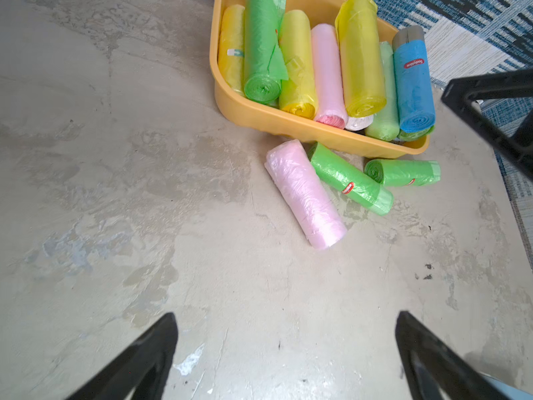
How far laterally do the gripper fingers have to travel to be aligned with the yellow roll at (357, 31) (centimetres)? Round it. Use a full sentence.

Measured sideways from the fingers, the position of the yellow roll at (357, 31) is 9 cm to the right.

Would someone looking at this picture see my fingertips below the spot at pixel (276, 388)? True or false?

False.

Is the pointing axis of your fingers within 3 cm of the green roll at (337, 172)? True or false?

False

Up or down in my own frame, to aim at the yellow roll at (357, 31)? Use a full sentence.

In the wrist camera image, pointing straight at the yellow roll at (357, 31) requires the gripper to move up.

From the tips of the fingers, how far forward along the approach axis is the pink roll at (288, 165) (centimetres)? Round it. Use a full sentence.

In the pointing direction, the distance still to close between the jaws and the pink roll at (288, 165) is 20 cm.

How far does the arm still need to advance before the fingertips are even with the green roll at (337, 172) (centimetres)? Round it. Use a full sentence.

The approach-axis offset between the TCP and the green roll at (337, 172) is 23 cm.

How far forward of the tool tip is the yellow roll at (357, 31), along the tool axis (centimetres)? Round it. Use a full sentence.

Along the gripper's pointing direction, the yellow roll at (357, 31) lies ahead of the fingertips by 27 cm.

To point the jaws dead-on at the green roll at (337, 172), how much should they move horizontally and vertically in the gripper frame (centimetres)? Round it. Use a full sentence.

The sideways and vertical offset from the gripper's axis to the green roll at (337, 172) is 7 cm to the right and 3 cm down.

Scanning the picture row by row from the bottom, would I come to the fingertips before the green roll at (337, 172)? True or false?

True.

